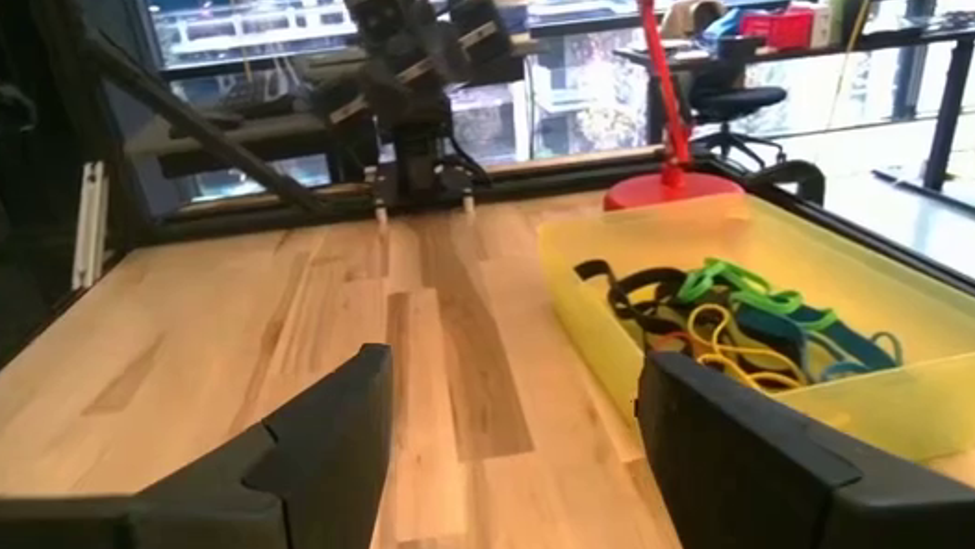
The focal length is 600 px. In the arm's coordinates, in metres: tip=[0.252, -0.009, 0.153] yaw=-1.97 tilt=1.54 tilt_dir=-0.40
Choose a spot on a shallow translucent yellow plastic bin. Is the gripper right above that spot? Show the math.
Shallow translucent yellow plastic bin: at (918, 408)
Where the gripper would land: below the picture
Offset right in the picture ≈ 0.189 m
Offset up in the picture ≈ 0.139 m
Picture right, in the arm's axes = (cos(yaw), sin(yaw)) = (cos(-1.97), sin(-1.97)) = (-0.389, -0.921)
Picture up, in the arm's axes = (-sin(yaw), cos(yaw)) = (0.921, -0.389)
Move = offset right × picture right + offset up × picture up = 0.189 × (-0.389, -0.921) + 0.139 × (0.921, -0.389) = (0.054, -0.228) m
Goal = tip + move = (0.252, -0.009) + (0.054, -0.228) = (0.306, -0.237) m
Length of the move = √(0.054² + (-0.228)²) = 0.234 m
Lined up (within 0.02 m)? 0.234 ≥ 0.02, so no
